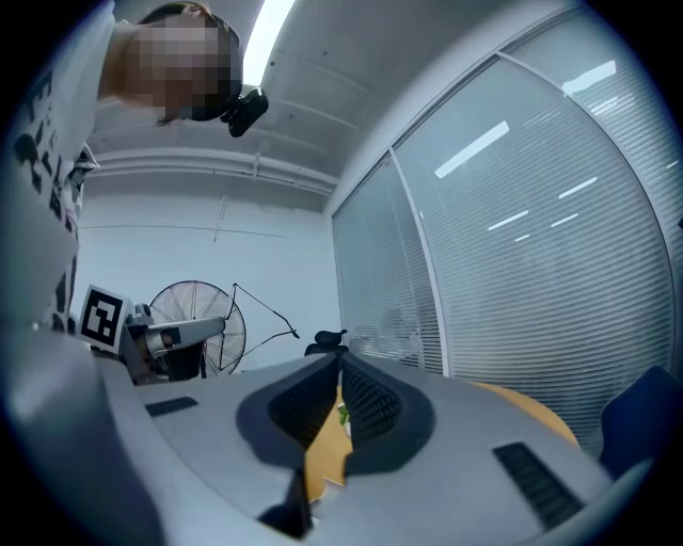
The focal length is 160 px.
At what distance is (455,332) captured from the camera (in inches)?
27.79

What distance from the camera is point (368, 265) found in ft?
4.435

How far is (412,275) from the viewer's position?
0.973 metres

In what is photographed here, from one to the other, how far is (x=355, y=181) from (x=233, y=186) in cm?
164.5

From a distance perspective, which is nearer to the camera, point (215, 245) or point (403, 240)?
point (403, 240)

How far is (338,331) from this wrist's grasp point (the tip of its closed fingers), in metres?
1.703

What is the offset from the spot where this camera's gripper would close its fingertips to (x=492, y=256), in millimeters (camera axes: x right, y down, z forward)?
(673, -128, 468)

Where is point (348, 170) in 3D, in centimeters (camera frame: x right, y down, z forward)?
(4.2, -122.0, 171.5)

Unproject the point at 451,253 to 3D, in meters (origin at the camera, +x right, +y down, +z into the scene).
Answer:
(0.563, -0.104, 0.753)

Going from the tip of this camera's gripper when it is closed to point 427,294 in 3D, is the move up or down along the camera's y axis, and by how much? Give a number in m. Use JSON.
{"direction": "down", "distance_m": 0.074}

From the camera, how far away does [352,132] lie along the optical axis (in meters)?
1.657

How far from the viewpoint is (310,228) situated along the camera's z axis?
2.048 metres

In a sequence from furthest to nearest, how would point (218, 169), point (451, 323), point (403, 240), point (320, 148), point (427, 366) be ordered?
point (320, 148), point (218, 169), point (403, 240), point (427, 366), point (451, 323)

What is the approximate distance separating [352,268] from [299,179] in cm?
130.7

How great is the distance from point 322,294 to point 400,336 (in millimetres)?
1020

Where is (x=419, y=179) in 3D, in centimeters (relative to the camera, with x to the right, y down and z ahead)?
(49.3, -61.5, 91.6)

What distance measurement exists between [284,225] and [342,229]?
74.7 centimetres

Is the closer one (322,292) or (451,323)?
(451,323)

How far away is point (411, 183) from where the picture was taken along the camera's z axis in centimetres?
97.8

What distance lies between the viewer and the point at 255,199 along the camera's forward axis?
1850 mm

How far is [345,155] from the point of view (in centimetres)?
179.6

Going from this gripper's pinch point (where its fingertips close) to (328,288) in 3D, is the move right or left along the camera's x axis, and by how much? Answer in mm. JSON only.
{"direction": "left", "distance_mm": 187}

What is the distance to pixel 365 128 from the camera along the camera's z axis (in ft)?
4.699

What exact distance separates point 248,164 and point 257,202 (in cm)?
50.3

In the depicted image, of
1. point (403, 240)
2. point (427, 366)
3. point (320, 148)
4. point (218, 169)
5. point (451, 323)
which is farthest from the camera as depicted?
point (320, 148)

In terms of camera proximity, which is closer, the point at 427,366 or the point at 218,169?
the point at 427,366

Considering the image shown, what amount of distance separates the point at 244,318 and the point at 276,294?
399mm
